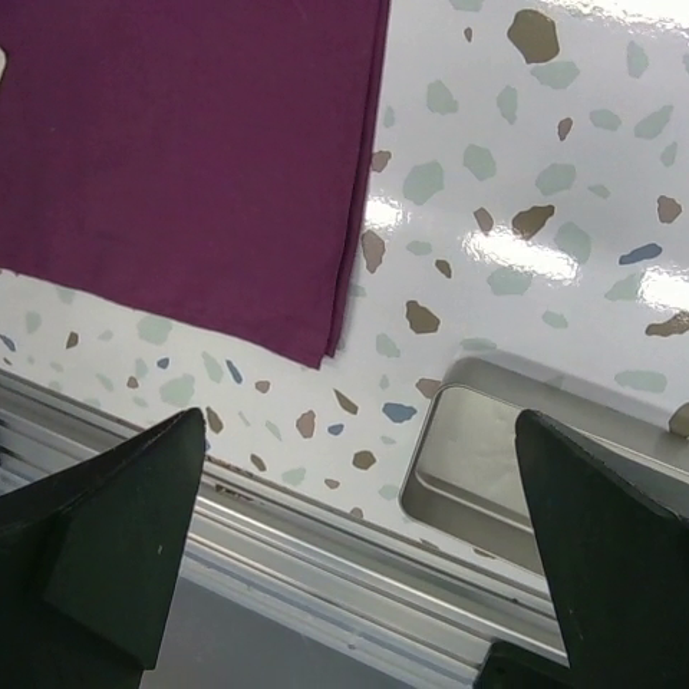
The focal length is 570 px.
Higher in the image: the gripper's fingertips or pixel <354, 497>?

the gripper's fingertips

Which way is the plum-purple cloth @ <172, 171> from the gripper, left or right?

left

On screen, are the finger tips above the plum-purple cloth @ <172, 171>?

no

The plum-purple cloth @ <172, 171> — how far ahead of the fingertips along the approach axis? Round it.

approx. 7 inches

